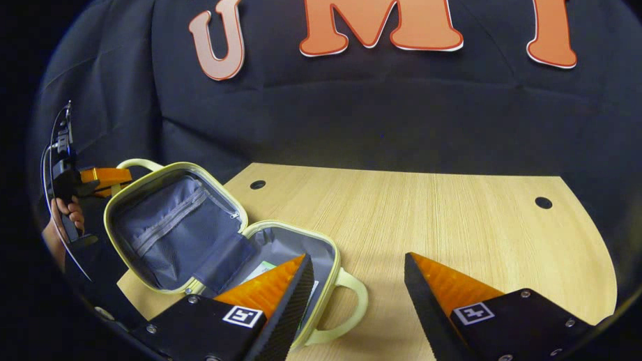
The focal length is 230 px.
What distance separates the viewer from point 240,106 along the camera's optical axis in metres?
0.645

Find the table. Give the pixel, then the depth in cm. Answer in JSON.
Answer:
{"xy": [449, 218], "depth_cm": 43.8}

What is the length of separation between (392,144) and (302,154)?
0.280 metres

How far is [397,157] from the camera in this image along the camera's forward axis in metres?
0.580

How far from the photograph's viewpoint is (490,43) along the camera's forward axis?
0.899ft

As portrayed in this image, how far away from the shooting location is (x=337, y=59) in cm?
44.2

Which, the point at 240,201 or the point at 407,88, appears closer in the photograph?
the point at 407,88

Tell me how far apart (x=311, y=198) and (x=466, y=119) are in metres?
0.456

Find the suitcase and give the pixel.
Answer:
(185, 239)

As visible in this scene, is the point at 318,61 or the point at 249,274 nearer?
the point at 249,274

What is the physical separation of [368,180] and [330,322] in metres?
0.440

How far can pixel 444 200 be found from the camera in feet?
1.611

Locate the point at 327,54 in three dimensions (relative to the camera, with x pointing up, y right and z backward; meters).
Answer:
(0.322, 0.006, -0.439)

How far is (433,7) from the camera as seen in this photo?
27.1cm

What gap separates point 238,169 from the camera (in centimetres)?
86.9

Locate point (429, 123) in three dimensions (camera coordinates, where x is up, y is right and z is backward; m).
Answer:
(0.151, 0.253, -0.474)

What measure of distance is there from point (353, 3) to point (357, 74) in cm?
19.5

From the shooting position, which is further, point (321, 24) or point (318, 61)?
point (318, 61)

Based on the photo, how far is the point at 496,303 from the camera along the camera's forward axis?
0.195 feet
